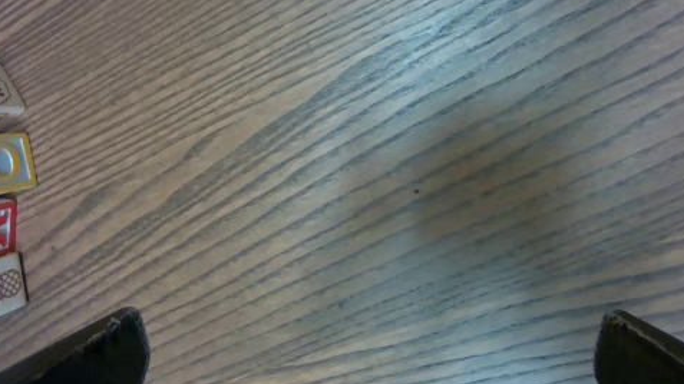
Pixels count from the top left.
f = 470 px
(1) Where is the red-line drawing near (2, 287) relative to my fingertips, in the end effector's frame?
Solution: Left by 7.8 inches, then down by 3.6 inches, then forward by 4.9 inches
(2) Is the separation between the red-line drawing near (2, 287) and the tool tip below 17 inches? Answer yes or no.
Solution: Yes
